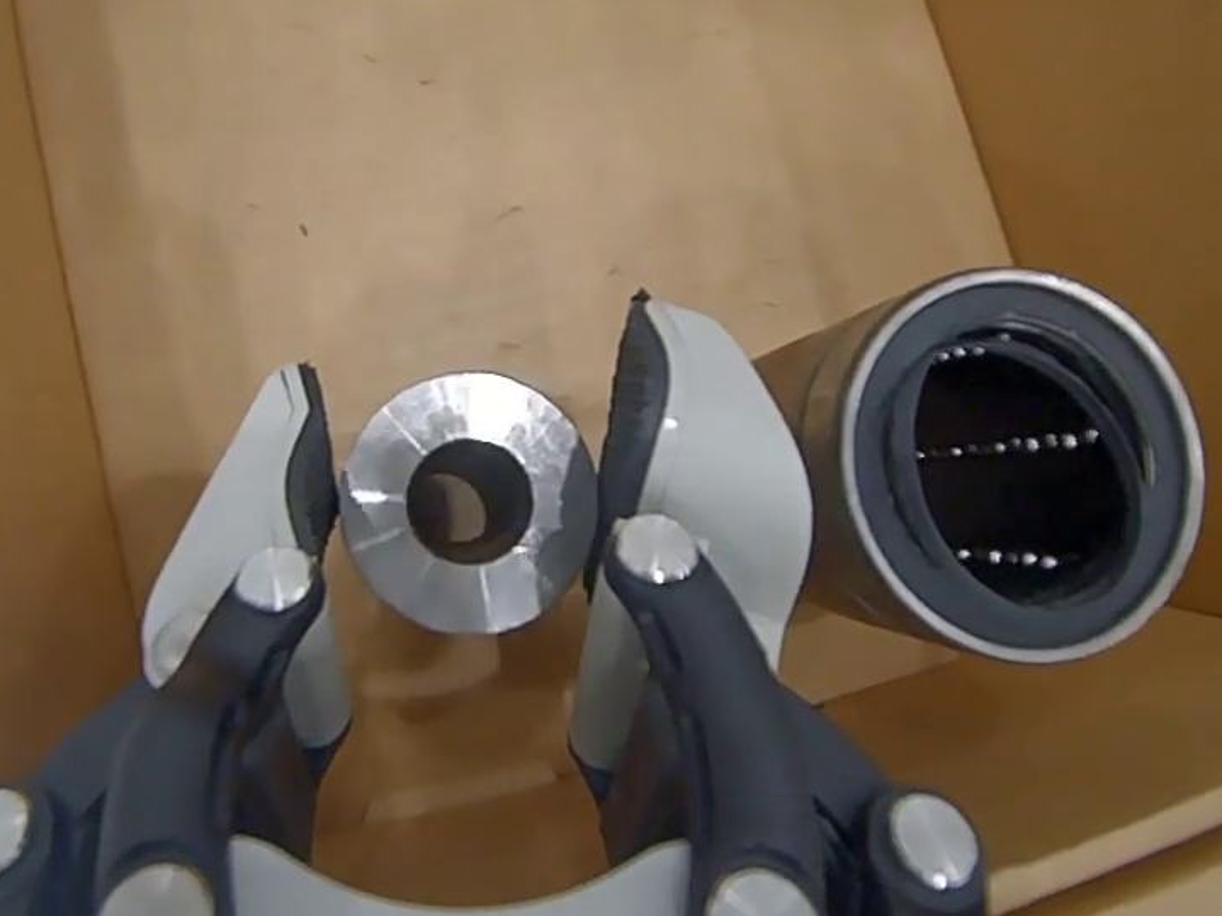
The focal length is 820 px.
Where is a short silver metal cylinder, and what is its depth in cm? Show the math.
Position in the image: (526, 561)
Endpoints: (469, 373), (469, 634)
Apparent span = 634 − 373 = 261 px
Actual span ≈ 3.6 cm
Depth = focal length × actual span / apparent span = 820 × 3.6 / 261 = 11.3 cm
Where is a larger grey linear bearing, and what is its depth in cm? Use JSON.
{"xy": [1029, 476], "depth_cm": 11.5}
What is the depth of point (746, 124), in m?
0.18
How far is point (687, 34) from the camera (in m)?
0.18
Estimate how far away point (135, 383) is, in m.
0.17
